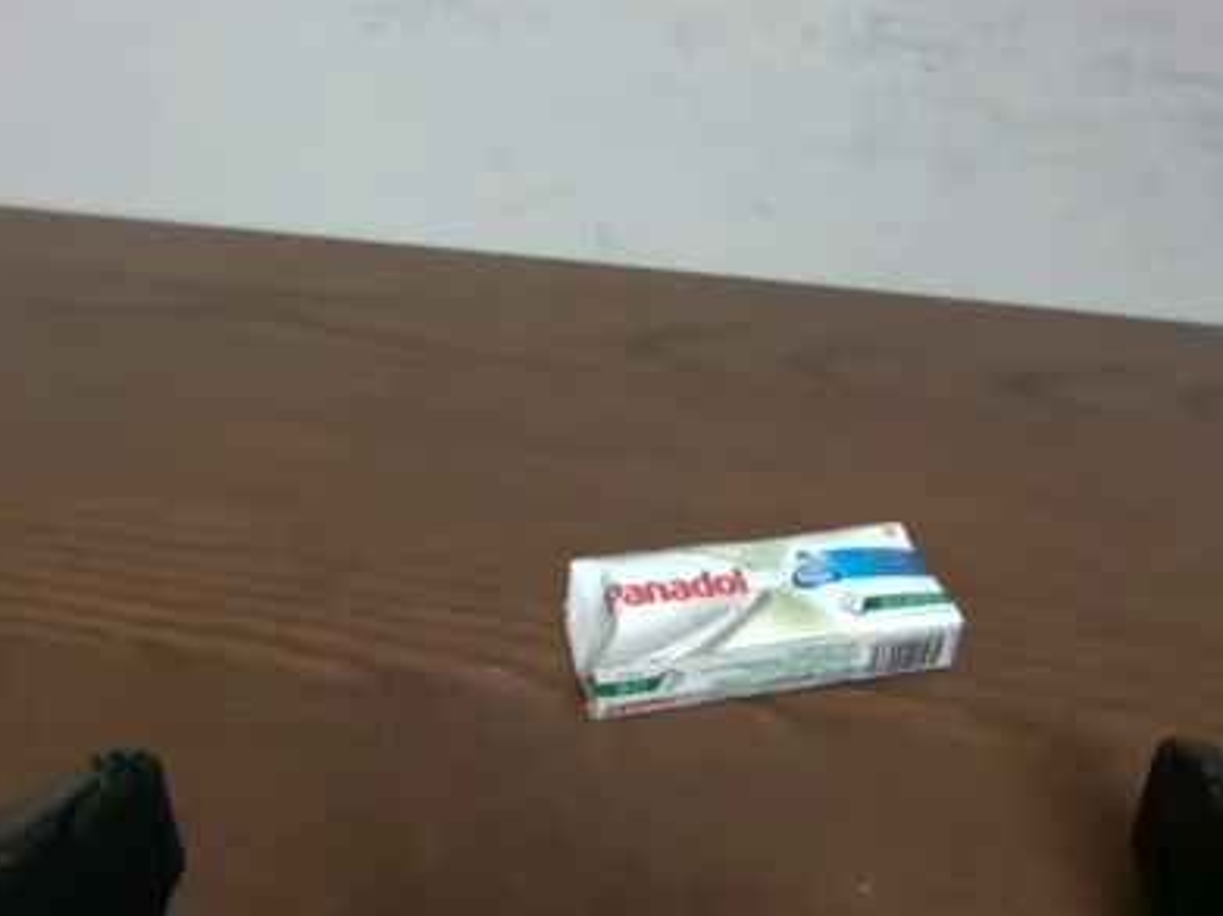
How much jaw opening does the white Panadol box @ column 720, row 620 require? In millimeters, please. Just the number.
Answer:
49
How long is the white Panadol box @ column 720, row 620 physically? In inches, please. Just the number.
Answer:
4.8
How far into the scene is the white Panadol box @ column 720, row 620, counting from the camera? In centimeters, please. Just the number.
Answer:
31.7
